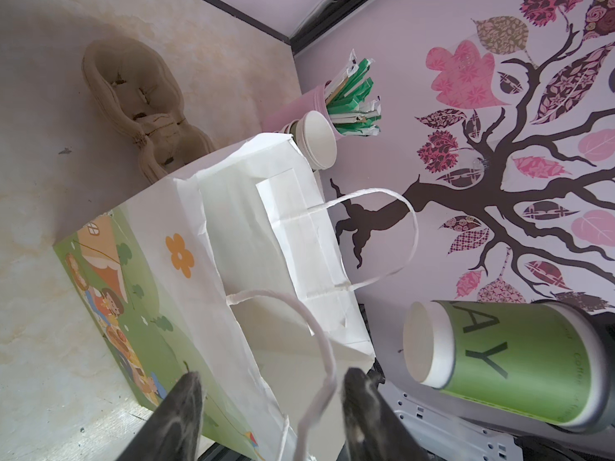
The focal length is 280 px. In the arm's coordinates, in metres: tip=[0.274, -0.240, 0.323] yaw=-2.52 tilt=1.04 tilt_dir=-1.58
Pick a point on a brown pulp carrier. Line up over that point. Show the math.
Brown pulp carrier: at (143, 107)
Where the gripper would land: (62, 344)
Offset right in the picture ≈ 0.036 m
Offset up in the picture ≈ 0.287 m
Picture right, in the arm's axes = (cos(yaw), sin(yaw)) = (cos(-2.52), sin(-2.52)) = (-0.813, -0.582)
Picture up, in the arm's axes = (-sin(yaw), cos(yaw)) = (0.582, -0.813)
Move = offset right × picture right + offset up × picture up = 0.036 × (-0.813, -0.582) + 0.287 × (0.582, -0.813) = (0.138, -0.254) m
New position = tip + move = (0.274, -0.240) + (0.138, -0.254) = (0.412, -0.494) m
Distance to move = √(0.138² + (-0.254)²) = 0.289 m
Lined up before moving (within 0.02 m)? 0.289 ≥ 0.02, so no
